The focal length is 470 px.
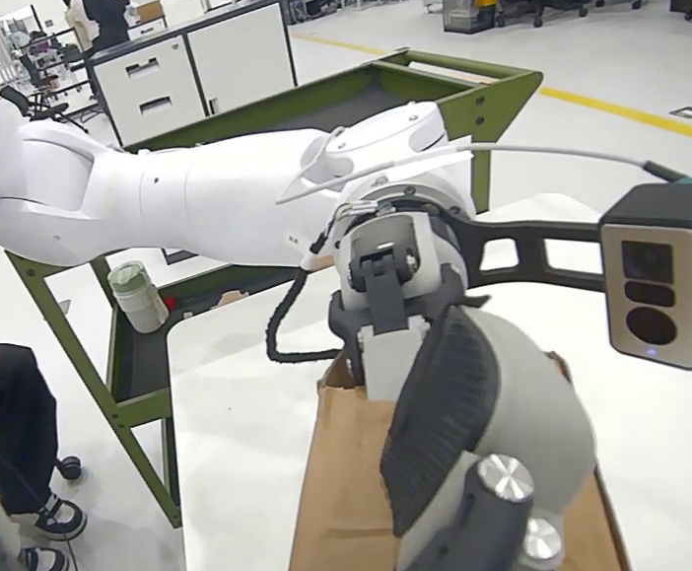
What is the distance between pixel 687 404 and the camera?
0.454 m

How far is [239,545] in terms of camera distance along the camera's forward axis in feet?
1.268

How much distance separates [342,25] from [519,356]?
6.039 metres

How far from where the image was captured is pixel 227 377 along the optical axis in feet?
1.831

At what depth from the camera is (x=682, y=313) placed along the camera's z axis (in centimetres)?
20.4

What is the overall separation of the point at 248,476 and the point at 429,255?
34.6 cm

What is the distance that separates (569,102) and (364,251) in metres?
3.251

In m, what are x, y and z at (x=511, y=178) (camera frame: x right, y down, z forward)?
(0.732, -0.488, 2.435)

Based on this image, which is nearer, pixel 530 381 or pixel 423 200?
pixel 530 381

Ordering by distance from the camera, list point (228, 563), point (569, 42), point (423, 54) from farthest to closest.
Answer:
1. point (569, 42)
2. point (423, 54)
3. point (228, 563)

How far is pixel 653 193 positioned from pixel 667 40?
425.5 centimetres

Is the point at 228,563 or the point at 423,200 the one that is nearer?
the point at 423,200

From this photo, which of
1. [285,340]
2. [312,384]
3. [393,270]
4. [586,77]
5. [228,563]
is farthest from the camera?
[586,77]

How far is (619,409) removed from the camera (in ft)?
1.503

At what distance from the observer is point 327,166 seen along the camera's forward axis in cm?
30.0

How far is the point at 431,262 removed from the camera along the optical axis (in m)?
0.188

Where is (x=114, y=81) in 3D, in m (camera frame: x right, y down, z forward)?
(-0.800, -0.718, 1.533)

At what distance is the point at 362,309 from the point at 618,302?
0.109 meters

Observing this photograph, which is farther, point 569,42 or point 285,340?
point 569,42

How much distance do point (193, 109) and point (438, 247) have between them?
1.678 metres

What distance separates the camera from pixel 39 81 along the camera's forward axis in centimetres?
434.4

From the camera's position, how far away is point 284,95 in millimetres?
867

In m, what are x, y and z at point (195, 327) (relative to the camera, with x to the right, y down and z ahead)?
(-0.220, 0.062, 0.649)
